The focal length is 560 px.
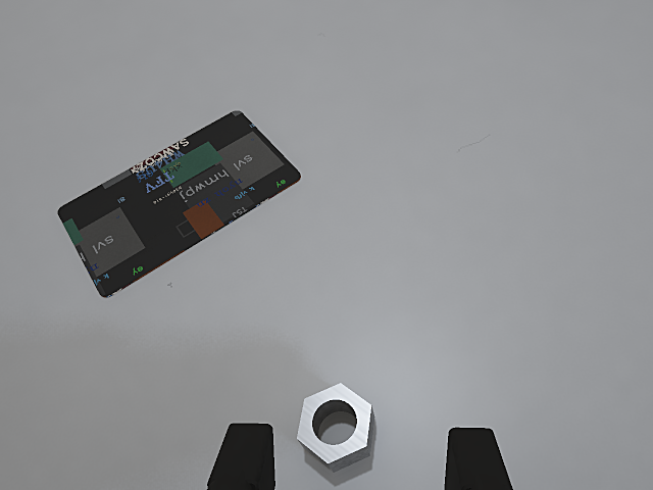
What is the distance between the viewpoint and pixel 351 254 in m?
0.196

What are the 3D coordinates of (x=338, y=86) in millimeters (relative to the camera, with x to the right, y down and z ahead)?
(5, -71, 249)

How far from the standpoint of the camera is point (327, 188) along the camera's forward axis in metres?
0.216

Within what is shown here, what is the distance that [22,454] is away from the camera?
0.570 ft

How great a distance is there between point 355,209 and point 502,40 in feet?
0.374

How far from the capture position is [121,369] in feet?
0.607

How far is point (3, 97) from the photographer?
282 mm

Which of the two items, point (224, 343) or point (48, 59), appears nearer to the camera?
point (224, 343)

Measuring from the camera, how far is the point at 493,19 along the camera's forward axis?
0.260 metres

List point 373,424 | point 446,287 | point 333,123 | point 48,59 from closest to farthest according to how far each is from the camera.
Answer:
point 373,424
point 446,287
point 333,123
point 48,59

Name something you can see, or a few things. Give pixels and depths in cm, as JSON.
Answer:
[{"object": "nut", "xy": [320, 411], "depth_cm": 15.9}, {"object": "card", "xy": [173, 200], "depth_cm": 22.3}]

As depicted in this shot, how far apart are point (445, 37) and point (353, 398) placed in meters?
0.179

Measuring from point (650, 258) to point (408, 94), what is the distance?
11.7cm

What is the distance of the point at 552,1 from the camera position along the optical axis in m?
0.261

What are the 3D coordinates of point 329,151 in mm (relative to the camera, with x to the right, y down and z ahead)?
(1, -38, 227)

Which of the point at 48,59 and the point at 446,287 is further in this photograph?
the point at 48,59

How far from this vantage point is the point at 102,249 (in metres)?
0.215

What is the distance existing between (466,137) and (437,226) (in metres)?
0.045
